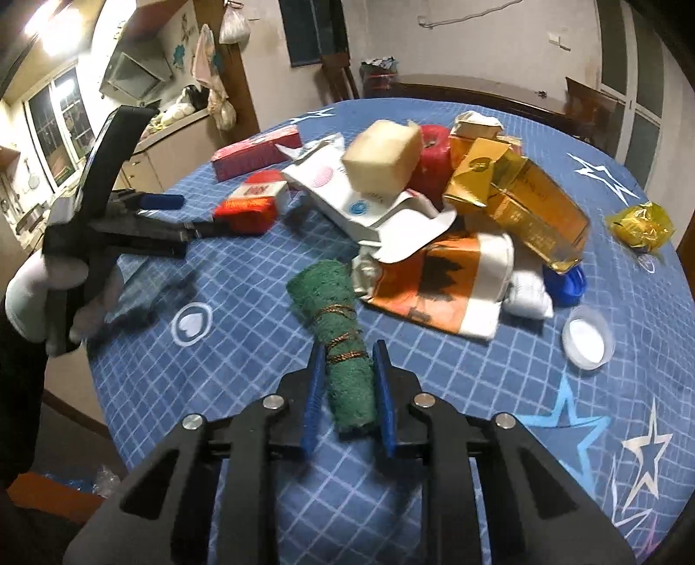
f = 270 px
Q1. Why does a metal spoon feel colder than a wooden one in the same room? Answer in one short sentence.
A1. Metal conducts heat away from your hand faster than wood does.

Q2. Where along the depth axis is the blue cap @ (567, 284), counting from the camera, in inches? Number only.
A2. 5.6

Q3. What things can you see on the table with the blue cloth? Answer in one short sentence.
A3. There is a green roll, a pale block, crumpled packets, gold and red boxes, and some plastic caps.

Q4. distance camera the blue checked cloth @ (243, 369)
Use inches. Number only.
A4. 5.4

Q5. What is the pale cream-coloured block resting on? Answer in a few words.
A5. A crumpled white wrapper

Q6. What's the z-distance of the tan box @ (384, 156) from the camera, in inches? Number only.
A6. 5.2

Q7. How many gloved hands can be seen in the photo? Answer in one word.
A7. One

